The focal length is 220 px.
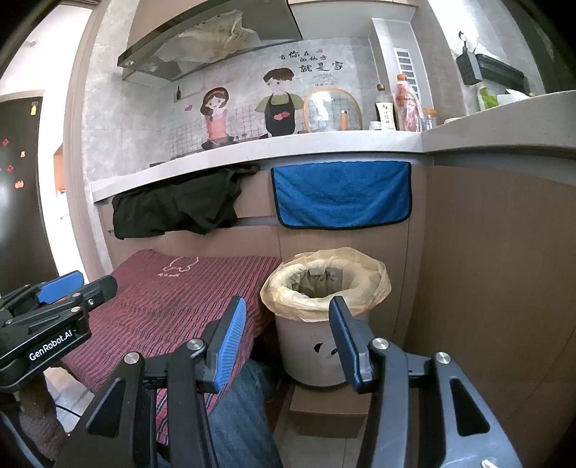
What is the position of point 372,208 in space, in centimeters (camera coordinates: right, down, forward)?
(21.9, -9.1, 52.8)

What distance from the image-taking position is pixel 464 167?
290 mm

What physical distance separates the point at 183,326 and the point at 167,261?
41.2 cm

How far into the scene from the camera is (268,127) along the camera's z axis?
1.058 m

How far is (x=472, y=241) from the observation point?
0.282 metres

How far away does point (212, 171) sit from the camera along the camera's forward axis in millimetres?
609

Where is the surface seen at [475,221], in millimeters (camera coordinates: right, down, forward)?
(318, -38, 270)

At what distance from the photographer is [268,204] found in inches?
23.83

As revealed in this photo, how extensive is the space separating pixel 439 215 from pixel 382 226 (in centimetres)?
16.4

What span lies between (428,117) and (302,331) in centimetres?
83.3

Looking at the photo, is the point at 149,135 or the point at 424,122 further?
the point at 149,135

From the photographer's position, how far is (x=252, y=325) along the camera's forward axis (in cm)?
45.9

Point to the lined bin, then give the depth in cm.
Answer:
[324,288], 59.8 cm

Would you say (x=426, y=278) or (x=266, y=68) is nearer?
(x=426, y=278)

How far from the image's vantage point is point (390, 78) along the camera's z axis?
0.671 m

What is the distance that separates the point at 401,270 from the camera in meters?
0.576

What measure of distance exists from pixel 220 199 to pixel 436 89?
0.952 m

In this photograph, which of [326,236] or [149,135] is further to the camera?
[149,135]
